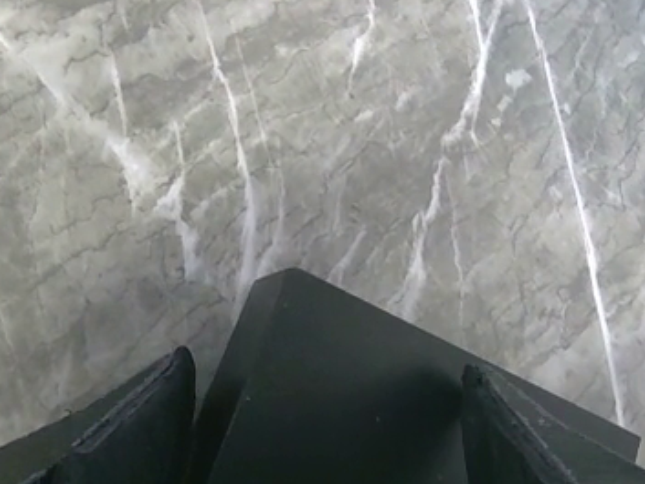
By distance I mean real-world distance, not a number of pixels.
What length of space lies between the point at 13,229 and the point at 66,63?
38 mm

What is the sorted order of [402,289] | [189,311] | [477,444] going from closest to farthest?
[477,444]
[189,311]
[402,289]

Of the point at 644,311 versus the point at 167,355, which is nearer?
the point at 167,355

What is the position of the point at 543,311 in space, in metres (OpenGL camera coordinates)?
(0.061, -0.019, -0.195)

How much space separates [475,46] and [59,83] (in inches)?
4.32

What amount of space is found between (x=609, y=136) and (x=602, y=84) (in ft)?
0.052

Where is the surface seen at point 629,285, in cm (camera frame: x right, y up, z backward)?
(9.2, -1.3, -20.9)

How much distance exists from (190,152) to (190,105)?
11mm

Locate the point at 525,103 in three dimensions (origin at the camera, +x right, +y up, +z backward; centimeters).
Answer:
(5.8, 3.9, -20.4)

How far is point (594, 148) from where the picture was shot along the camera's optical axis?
0.212 m

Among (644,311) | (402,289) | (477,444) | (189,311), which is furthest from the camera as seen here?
(644,311)

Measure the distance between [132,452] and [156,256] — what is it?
56 millimetres

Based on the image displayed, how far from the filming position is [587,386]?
196 millimetres

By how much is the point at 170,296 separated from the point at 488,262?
0.085 metres

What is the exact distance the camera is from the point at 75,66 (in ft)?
0.515

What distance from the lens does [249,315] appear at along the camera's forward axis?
0.149 metres

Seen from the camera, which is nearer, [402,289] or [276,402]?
[276,402]

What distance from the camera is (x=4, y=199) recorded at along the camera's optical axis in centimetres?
14.7

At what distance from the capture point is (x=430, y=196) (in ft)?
0.611

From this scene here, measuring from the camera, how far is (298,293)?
0.466 ft

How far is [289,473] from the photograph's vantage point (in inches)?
5.28

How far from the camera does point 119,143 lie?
15.8 centimetres

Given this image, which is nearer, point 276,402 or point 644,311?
point 276,402
